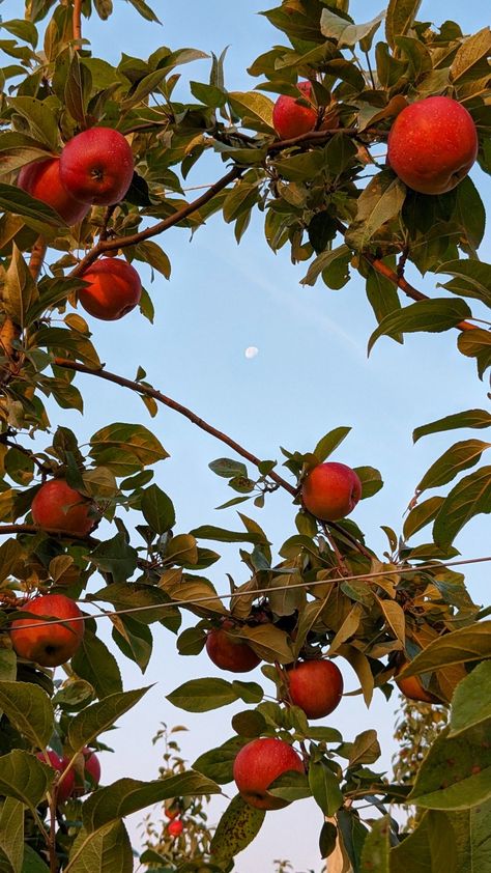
Is the ripe red apple @ column 432, row 144's width bigger than 0.12 m? Write 1 for yes and 0 for no.
=> 0
Which is the closer of the two, the tree branch @ column 155, row 227 or the green leaf @ column 141, row 796?
=> The green leaf
Tell me the actual length of the green leaf @ column 141, row 796.
=> About 0.08 m
